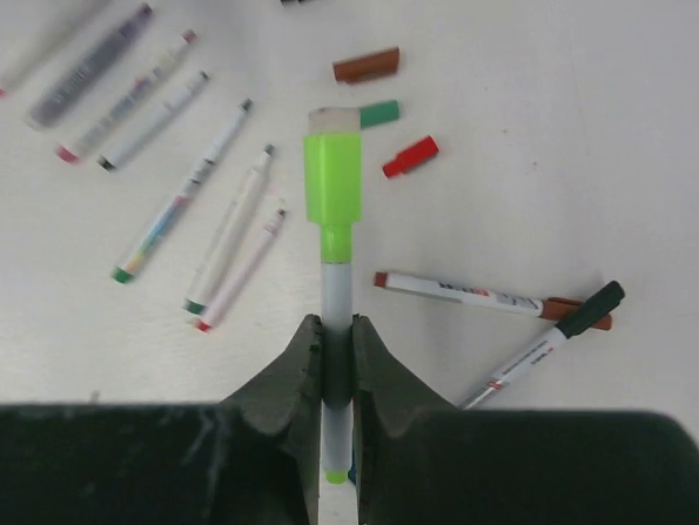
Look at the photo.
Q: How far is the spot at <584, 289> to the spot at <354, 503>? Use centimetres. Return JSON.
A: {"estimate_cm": 19}
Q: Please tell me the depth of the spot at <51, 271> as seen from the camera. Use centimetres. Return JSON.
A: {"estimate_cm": 28}
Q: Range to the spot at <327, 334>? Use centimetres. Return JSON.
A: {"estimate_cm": 13}
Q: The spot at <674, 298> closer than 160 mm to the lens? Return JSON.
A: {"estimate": false}
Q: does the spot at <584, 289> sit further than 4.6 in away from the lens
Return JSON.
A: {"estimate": true}
